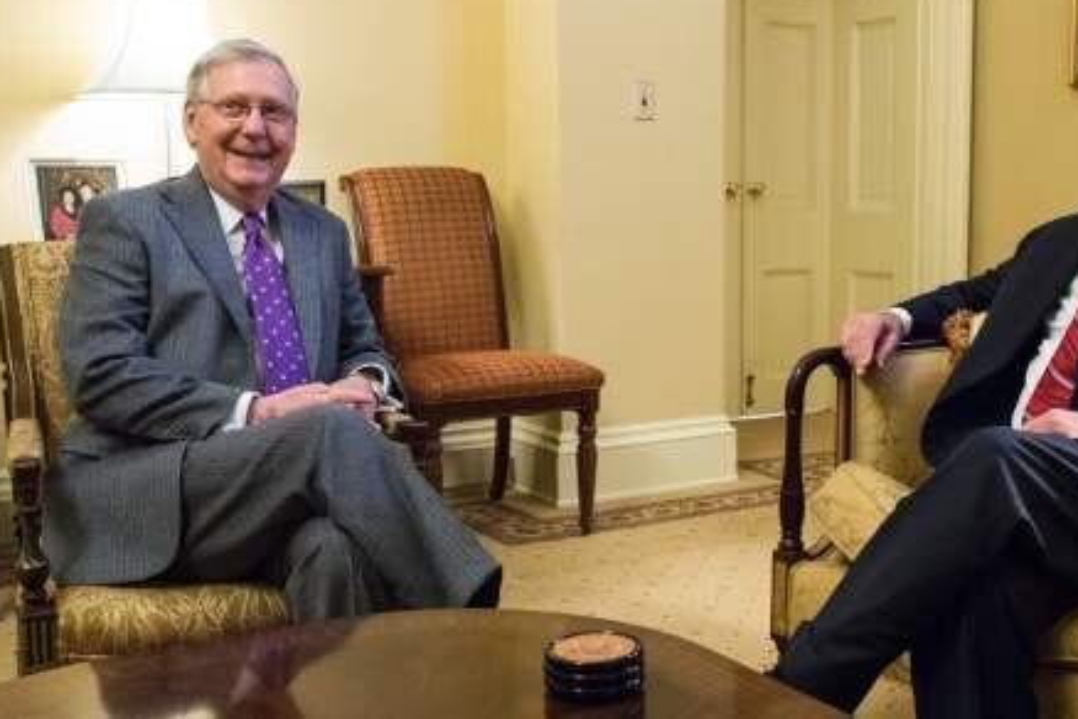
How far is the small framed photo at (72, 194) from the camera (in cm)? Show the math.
Endpoints: (34, 184), (118, 184)
Actual size ≈ 21.1 cm
Size in pixels = 118 - 34 = 84 px
Focal length ≈ 1380 px
Distance from the camera = focal length × actual size / size in pixels = 1380 × 21.1 / 84 = 346.6 cm
